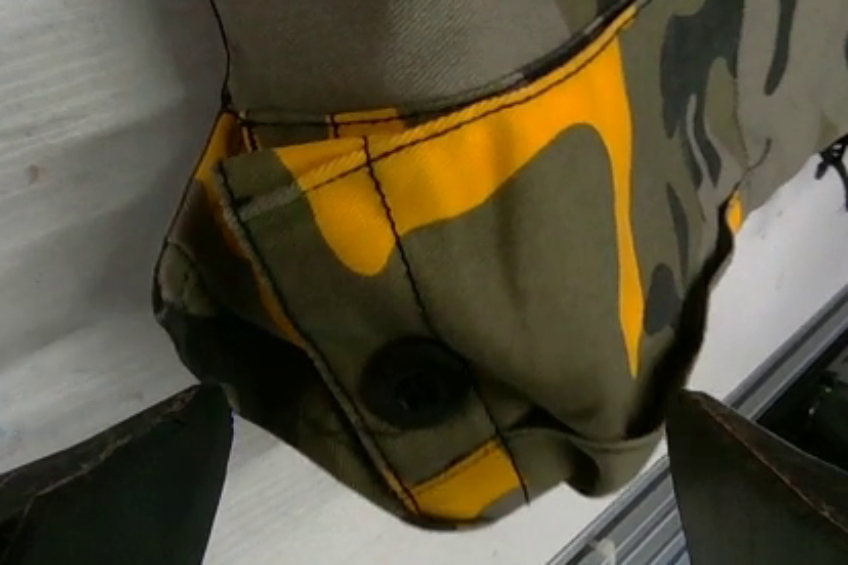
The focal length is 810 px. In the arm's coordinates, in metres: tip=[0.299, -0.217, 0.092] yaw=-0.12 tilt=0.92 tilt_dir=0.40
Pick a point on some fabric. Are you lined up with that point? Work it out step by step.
Fabric: pixel (537, 48)
Where the gripper would land if it went straight down: (445, 407)
Gap right in the image ≈ 0.027 m
Gap up in the image ≈ 0.061 m
Image right, in the arm's axes = (cos(yaw), sin(yaw)) = (cos(-0.12), sin(-0.12)) = (0.993, -0.120)
Image up, in the arm's axes = (-sin(yaw), cos(yaw)) = (0.120, 0.993)
Move = gap right × image right + gap up × image up = 0.027 × (0.993, -0.120) + 0.061 × (0.120, 0.993) = (0.034, 0.057) m
Goal = tip + move = (0.299, -0.217) + (0.034, 0.057) = (0.333, -0.160) m
Length of the move = √(0.034² + 0.057²) = 0.066 m
Lined up (within 0.02 m)? 0.066 ≥ 0.02, so no
